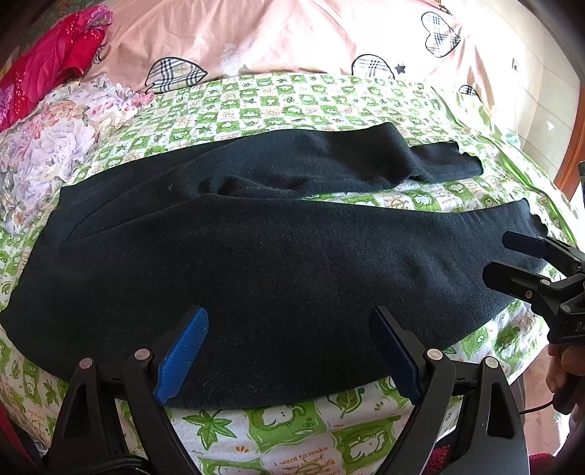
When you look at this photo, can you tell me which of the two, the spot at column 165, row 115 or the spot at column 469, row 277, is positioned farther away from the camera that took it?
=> The spot at column 165, row 115
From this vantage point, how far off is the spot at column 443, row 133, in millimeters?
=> 365 mm
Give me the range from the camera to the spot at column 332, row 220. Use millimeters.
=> 179 mm
